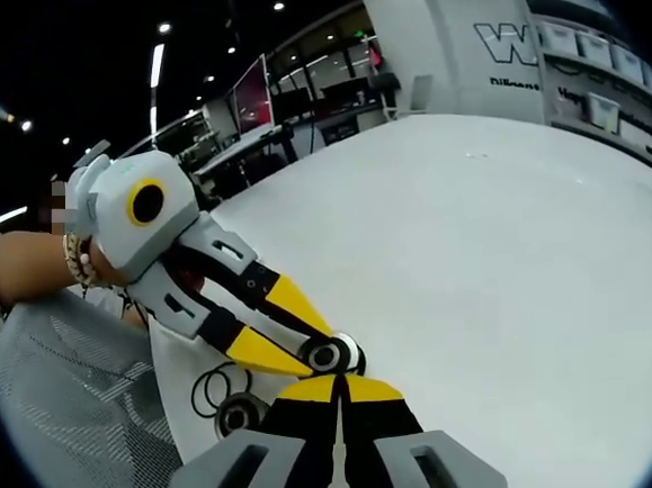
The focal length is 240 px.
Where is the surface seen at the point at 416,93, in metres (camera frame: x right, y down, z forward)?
(0.818, -1.439, 1.816)

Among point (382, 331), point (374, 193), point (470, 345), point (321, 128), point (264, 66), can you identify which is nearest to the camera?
point (470, 345)

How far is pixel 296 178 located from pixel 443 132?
1.442ft

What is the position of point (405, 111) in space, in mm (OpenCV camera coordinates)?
(772, -1338, 2030)

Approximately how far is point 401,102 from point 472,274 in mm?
2486

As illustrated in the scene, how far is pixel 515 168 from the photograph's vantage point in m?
0.30

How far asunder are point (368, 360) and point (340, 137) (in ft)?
7.24

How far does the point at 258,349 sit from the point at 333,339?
0.05 meters

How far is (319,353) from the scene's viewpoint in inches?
5.29

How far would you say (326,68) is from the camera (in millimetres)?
3129

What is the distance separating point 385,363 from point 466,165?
357 millimetres

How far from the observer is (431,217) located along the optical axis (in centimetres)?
24.7

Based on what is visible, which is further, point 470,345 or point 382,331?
point 382,331

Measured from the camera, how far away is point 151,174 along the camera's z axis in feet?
0.34

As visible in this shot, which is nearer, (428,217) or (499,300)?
(499,300)

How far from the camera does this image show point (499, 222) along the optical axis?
20.6 cm

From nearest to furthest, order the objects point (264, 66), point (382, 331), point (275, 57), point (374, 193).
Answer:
point (382, 331) → point (374, 193) → point (264, 66) → point (275, 57)

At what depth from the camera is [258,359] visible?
113 millimetres

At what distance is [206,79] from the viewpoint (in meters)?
3.57

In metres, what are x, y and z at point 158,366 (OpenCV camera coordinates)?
(-0.182, 0.125, 0.183)

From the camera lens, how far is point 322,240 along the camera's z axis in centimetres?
27.5

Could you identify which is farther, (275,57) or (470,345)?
(275,57)

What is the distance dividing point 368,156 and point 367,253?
34.8 centimetres
